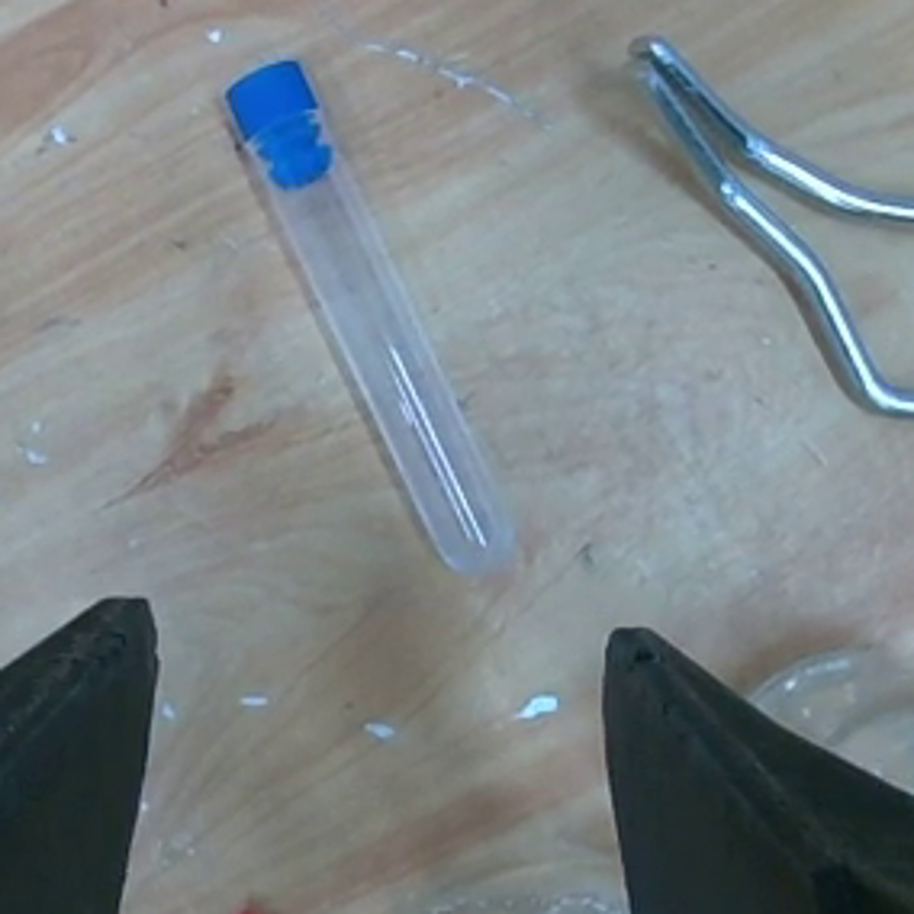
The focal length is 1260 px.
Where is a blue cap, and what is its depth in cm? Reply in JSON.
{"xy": [271, 101], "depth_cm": 19.0}
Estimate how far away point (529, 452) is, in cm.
20.4
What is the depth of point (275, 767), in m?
0.205
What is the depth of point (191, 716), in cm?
20.4
